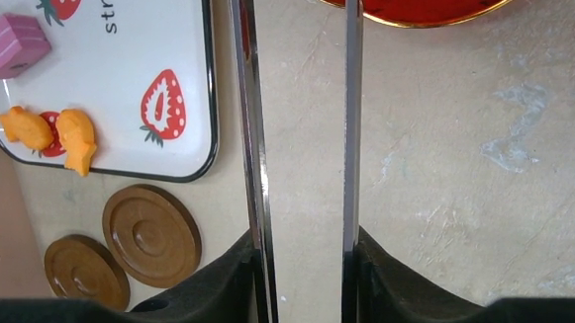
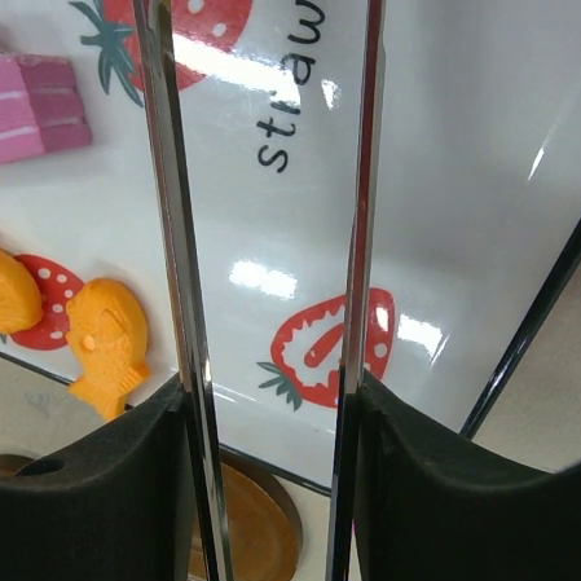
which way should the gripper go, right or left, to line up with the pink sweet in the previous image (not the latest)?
left

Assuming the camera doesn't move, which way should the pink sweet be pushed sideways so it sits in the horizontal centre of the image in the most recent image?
right

